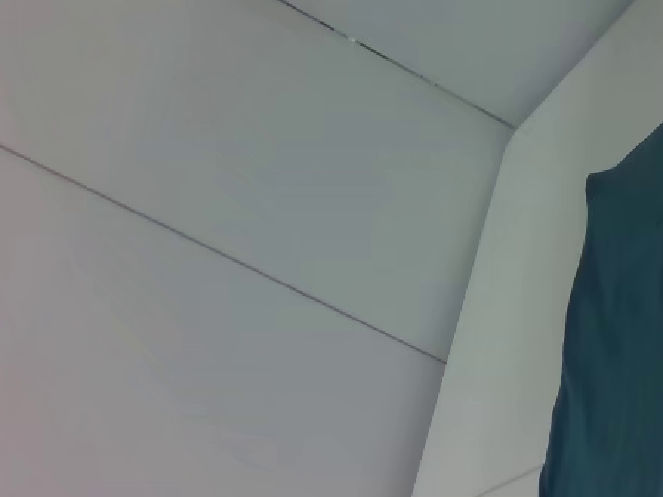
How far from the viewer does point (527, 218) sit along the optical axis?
3.390 feet

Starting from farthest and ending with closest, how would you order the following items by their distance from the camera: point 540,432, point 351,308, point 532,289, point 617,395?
point 351,308, point 532,289, point 540,432, point 617,395

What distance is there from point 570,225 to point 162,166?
0.471 m

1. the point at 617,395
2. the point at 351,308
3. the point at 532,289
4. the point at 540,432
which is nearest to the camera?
the point at 617,395

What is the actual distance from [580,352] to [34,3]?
740 millimetres

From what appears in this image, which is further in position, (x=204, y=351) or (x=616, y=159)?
(x=204, y=351)

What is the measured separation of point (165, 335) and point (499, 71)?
545 millimetres

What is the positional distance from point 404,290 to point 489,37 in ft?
1.109

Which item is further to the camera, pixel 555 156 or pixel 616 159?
pixel 555 156

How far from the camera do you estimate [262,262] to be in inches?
41.69

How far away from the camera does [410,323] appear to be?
3.619 ft

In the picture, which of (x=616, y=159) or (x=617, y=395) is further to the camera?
(x=616, y=159)

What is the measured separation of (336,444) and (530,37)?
0.549 meters

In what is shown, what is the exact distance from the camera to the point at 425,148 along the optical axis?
118.3 centimetres

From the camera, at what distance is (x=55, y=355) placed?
3.139 ft

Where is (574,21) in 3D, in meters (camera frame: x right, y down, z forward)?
(0.295, -0.276, 1.068)

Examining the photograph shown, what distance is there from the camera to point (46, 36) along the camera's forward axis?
105.5 centimetres

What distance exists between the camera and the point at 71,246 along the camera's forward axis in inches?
39.22

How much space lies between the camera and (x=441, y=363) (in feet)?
3.611

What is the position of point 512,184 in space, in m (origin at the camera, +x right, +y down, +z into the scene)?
(0.233, -0.083, 1.142)

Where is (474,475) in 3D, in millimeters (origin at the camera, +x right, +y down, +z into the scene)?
(135, 215, 852)

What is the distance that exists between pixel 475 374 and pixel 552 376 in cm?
19.0

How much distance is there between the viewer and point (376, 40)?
3.822ft
